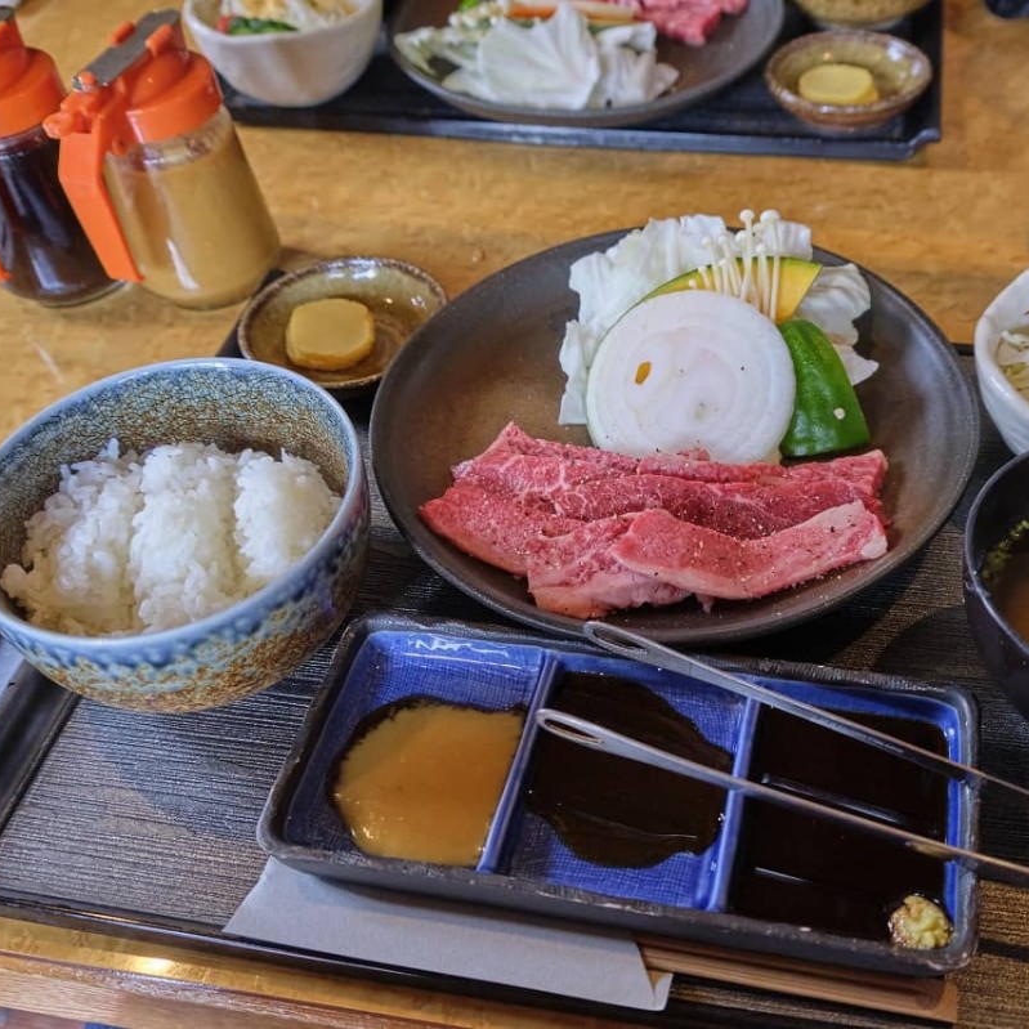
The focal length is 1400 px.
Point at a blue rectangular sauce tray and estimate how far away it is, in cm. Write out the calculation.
Pixel: (676, 875)
Edge pixels: (300, 745), (974, 844)
Size in pixels = sqrt((974 - 300)^2 + (844 - 745)^2) = 681 px
Actual size ≈ 19.6 cm
Distance = focal length * actual size / size in pixels = 1400 * 19.6 / 681 = 40.3 cm
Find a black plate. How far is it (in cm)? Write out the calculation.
Pixel: (528, 380)
Edge pixels: (375, 412), (974, 464)
Size in pixels = sqrt((974 - 375)^2 + (464 - 412)^2) = 601 px
Actual size ≈ 22.5 cm
Distance = focal length * actual size / size in pixels = 1400 * 22.5 / 601 = 52.4 cm
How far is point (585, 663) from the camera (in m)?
0.44
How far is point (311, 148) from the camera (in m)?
0.72
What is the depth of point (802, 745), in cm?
41.8
